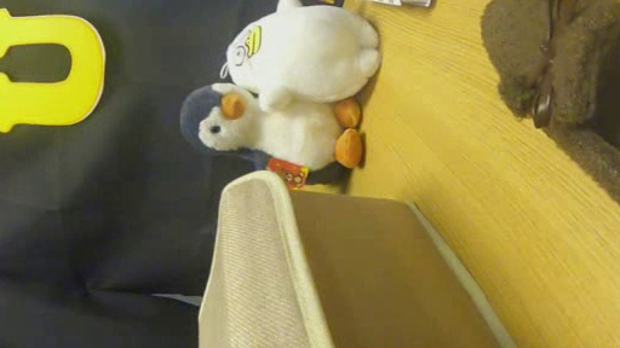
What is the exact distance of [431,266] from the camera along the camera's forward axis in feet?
0.86

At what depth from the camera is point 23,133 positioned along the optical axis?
752 millimetres

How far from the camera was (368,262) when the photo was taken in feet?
0.78

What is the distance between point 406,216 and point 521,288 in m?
0.12

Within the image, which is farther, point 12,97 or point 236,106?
point 12,97

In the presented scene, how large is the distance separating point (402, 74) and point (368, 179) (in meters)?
0.14

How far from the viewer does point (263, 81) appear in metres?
0.47

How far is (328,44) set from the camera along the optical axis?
0.44m

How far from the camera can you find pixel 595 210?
0.19 metres

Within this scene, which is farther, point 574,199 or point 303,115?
point 303,115

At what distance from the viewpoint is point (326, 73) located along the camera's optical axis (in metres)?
0.45

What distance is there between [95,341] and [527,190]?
92.6 cm

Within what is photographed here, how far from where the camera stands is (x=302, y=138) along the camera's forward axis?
47.2 centimetres

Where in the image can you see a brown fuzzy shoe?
(592, 145)

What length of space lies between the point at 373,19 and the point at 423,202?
0.989 ft

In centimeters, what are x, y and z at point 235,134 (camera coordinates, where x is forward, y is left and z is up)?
(47.0, 8.8, 5.6)

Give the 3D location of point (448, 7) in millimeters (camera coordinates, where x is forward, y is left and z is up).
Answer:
(332, -130, 187)

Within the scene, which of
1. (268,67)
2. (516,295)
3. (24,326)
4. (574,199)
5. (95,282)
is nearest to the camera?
(574,199)
